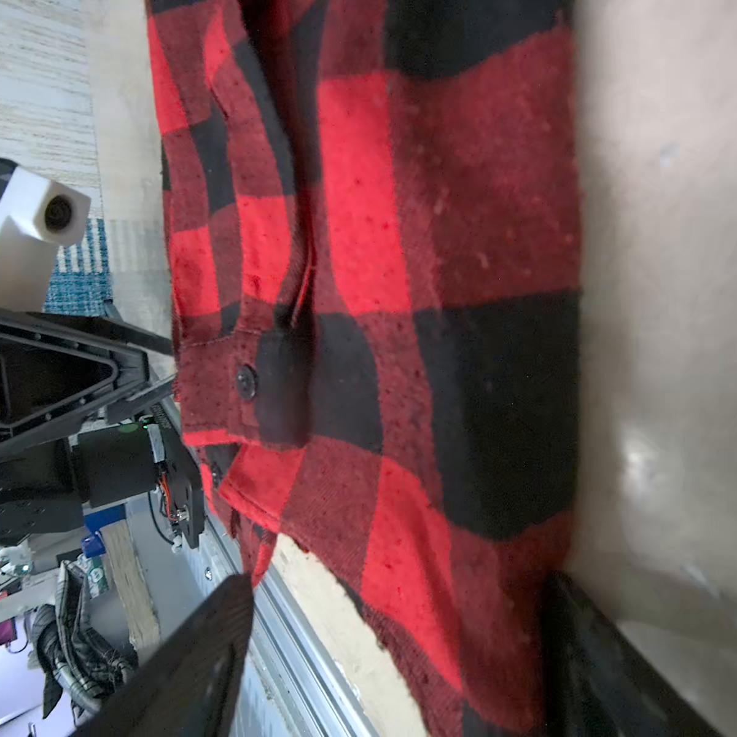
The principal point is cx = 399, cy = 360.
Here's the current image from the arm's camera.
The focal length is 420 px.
> Tell me the coordinates of the button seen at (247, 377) in the camera's frame of reference, where the axes are x right, y up, z forward, in m.
(-0.055, -0.005, 0.152)
